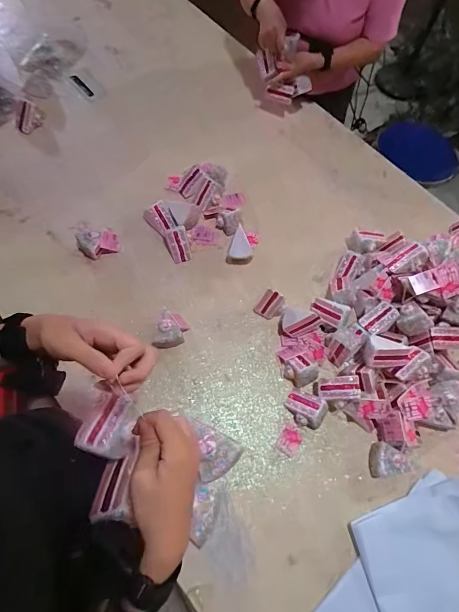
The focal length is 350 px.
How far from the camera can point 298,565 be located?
25.55 inches

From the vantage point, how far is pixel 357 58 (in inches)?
41.37

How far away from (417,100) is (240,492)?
2400mm

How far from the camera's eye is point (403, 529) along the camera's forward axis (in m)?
0.679

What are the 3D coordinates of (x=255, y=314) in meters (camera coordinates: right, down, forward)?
(0.064, 0.020, 0.855)

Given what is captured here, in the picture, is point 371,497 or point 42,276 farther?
point 42,276

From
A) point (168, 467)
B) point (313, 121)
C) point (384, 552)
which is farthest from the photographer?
point (313, 121)

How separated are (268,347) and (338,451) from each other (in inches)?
10.55

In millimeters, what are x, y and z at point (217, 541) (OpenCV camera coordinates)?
(-24, 450, 665)

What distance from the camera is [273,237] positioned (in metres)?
0.962

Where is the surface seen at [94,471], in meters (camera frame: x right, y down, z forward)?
(-0.172, 0.211, 0.441)

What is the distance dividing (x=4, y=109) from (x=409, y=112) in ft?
7.037

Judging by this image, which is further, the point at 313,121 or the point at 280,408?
the point at 313,121

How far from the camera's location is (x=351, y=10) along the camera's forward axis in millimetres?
971

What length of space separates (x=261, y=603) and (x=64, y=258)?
87.2cm

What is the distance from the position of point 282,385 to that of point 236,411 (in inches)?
4.70

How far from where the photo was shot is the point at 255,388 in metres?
0.786

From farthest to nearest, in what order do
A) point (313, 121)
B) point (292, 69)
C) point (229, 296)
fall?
point (313, 121)
point (292, 69)
point (229, 296)

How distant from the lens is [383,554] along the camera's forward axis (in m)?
0.658

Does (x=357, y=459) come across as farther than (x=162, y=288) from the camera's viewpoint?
No

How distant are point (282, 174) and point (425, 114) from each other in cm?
157.5

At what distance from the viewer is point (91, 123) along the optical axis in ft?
4.078

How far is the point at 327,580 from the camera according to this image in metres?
0.636
